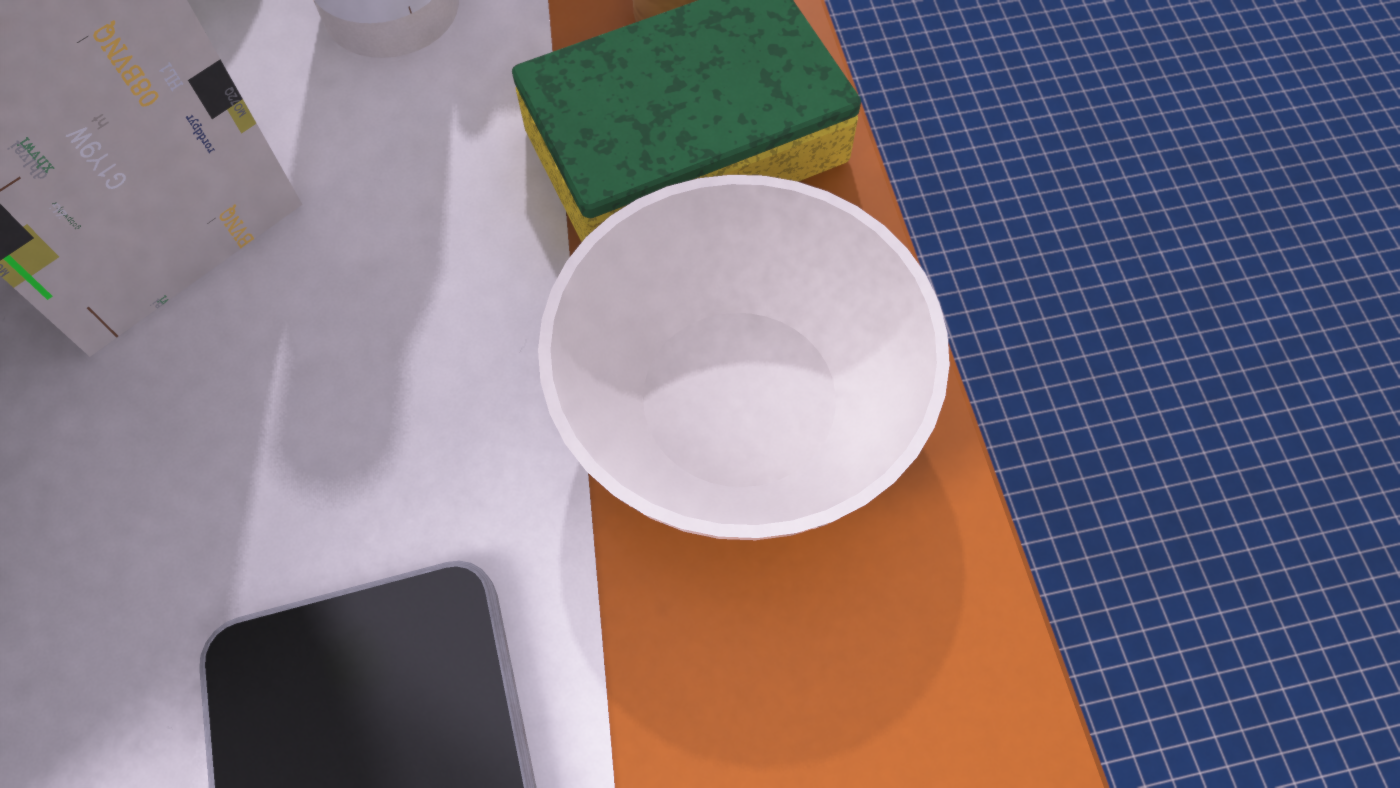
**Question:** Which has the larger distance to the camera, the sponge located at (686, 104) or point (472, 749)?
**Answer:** The sponge located at (686, 104).

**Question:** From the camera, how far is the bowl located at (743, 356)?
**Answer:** 0.295m.

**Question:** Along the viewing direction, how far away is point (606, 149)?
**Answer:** 0.295m.

